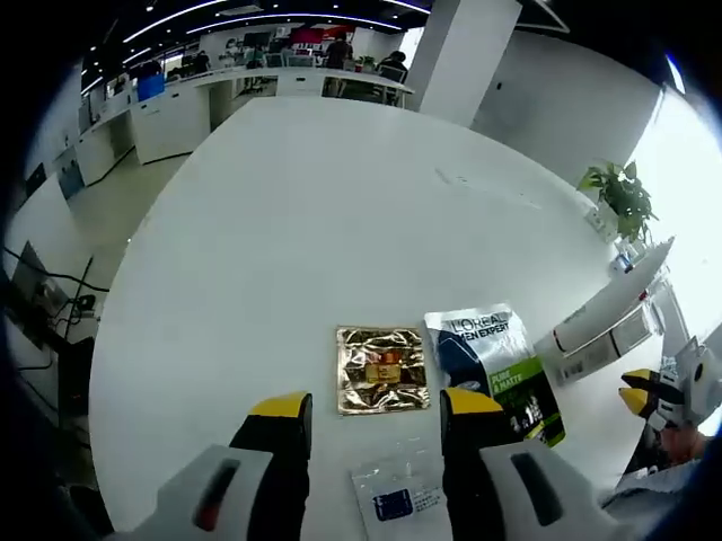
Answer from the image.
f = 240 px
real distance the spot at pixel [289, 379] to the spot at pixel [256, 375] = 0.02 metres
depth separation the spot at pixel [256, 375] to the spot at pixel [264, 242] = 0.06 metres
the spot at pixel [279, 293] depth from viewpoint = 0.17 metres
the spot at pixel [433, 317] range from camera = 0.19 metres
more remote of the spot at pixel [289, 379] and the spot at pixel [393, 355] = The spot at pixel [393, 355]
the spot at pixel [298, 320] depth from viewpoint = 0.17 metres
